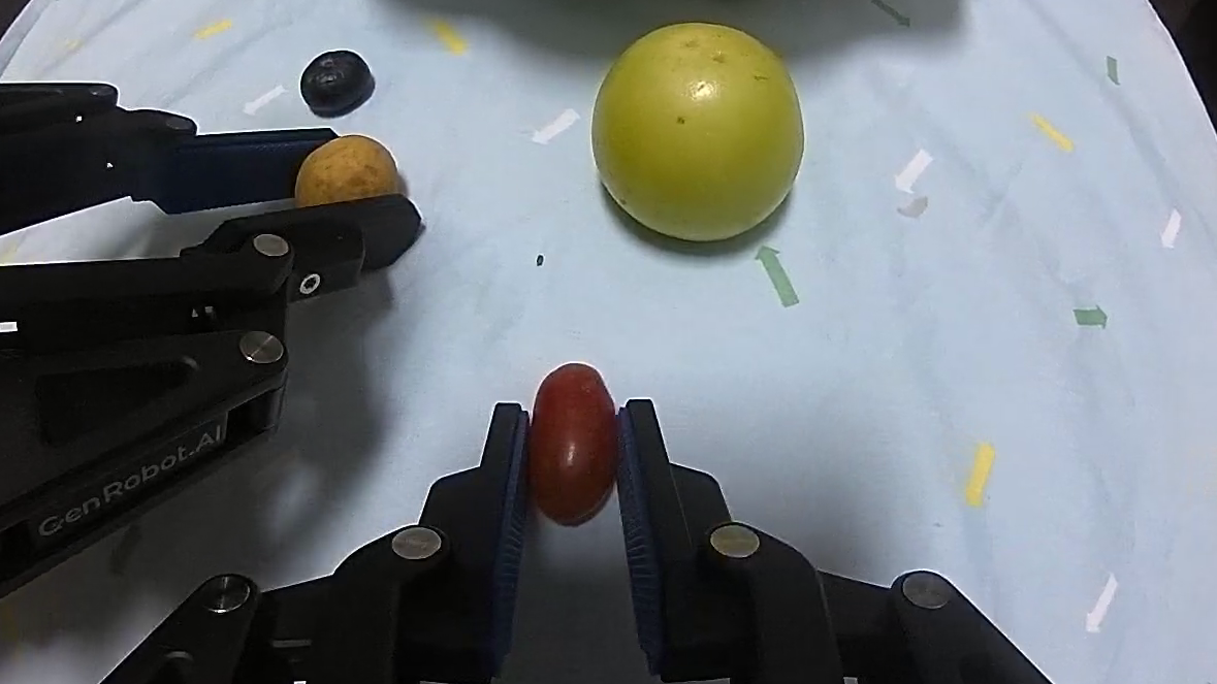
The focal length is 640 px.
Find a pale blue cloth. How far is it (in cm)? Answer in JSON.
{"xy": [845, 412], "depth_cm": 12.4}
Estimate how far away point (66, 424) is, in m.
0.063
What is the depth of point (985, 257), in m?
0.136
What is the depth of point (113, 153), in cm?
11.4
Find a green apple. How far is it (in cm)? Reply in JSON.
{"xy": [696, 128], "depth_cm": 11.9}
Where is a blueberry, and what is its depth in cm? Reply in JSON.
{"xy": [334, 86], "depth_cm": 17.4}
